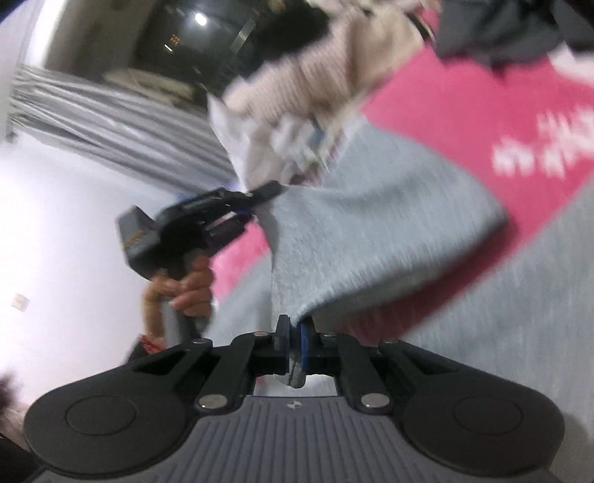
Do you think the pink bed cover at x=463, y=123 or the spot at x=70, y=236 is closer to the camera?
Answer:
The pink bed cover at x=463, y=123
What's the camera's distance to the spot at x=217, y=56, in feet? Round it.
Answer:
8 feet
What's the camera depth reading for the spot at x=136, y=138, in feet? Round it.
Answer:
5 feet
In terms of depth, which comes first from the camera: the spot at x=391, y=346 or the spot at x=192, y=35?
Answer:
The spot at x=391, y=346
What depth would a depth sensor at the camera report for the spot at x=94, y=317, in feet? Round it.
Answer:
4 feet
How much is the distance from the spot at x=117, y=150 to the pink bed cover at x=463, y=123, in feet? Round it.
Answer:
7 feet
From this vantage point, how far off is the spot at x=117, y=150, in feet? Round it.
Answer:
5 feet
How far is the spot at x=192, y=35 to the spot at x=94, y=317, in feet? Round it.
Answer:
10 feet
